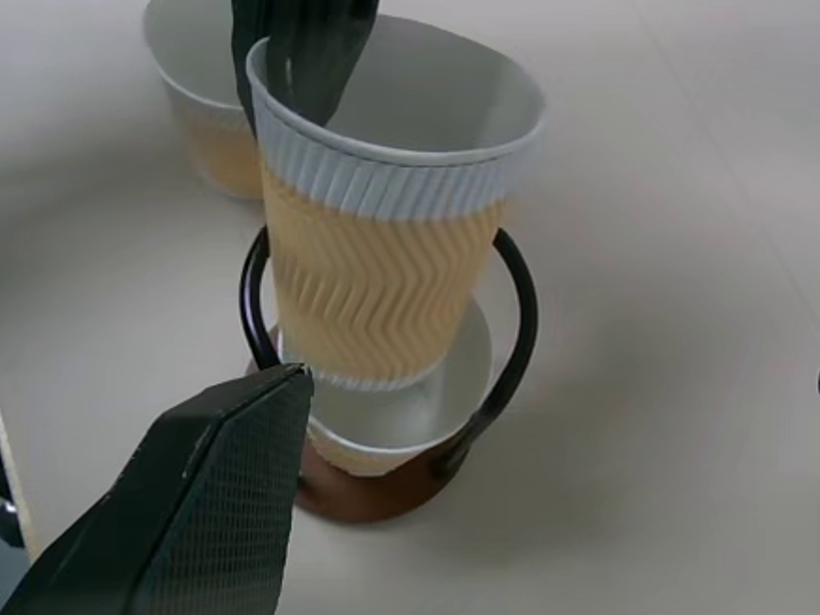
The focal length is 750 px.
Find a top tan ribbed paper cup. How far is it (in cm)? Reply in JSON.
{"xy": [384, 196], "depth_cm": 16.2}
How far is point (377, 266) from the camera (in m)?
0.18
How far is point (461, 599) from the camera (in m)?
0.32
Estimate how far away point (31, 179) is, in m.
0.34
